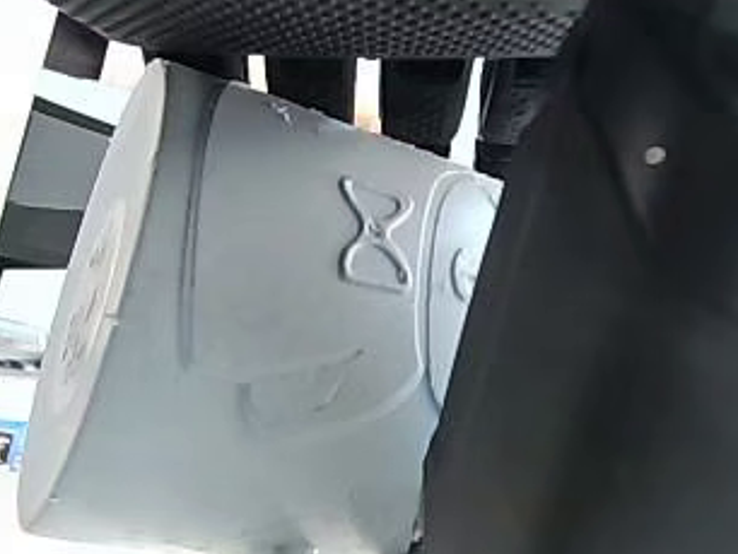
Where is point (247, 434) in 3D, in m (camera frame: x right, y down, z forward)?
(-0.015, 0.020, 0.090)

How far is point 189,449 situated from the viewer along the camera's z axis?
0.294 feet

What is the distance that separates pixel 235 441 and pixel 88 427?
0.057ft

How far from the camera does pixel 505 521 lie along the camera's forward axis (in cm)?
5.9

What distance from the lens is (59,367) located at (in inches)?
4.06

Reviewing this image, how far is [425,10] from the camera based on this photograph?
0.07 metres

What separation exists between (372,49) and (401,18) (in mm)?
13

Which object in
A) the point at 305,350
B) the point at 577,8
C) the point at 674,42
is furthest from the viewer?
the point at 305,350

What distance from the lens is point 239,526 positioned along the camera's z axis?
0.09 meters

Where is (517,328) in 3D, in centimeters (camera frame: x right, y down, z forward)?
(1.2, 0.4, 5.6)

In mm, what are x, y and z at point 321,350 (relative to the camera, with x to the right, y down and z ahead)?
(-6, 9, 92)

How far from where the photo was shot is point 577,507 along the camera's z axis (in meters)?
0.06

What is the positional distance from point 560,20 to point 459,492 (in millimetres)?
46

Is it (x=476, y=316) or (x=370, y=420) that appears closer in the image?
(x=476, y=316)

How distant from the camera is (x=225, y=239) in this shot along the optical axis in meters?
0.09

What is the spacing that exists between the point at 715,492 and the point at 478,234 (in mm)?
56

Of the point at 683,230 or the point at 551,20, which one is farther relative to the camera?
the point at 551,20

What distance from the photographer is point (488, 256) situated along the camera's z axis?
0.06 metres

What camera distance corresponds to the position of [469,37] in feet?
0.25

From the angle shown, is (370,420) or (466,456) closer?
(466,456)

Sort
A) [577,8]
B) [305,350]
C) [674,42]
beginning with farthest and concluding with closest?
[305,350], [577,8], [674,42]
